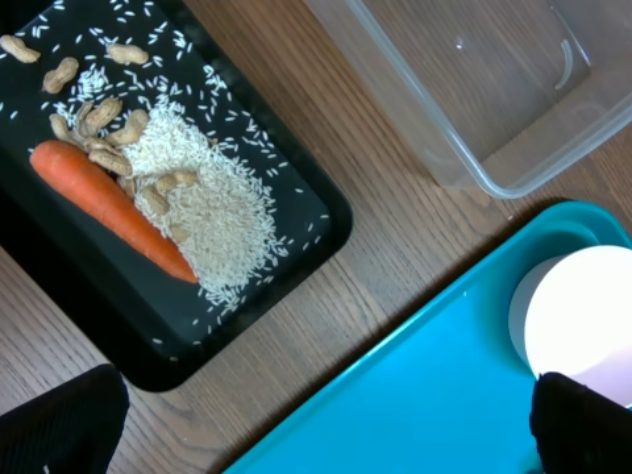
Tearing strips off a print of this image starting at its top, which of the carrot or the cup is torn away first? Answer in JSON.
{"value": "the carrot"}
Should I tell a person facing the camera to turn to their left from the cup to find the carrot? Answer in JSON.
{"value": "no"}
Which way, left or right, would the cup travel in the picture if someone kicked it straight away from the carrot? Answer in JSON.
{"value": "right"}
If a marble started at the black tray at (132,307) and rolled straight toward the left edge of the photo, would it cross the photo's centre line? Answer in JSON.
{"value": "no"}
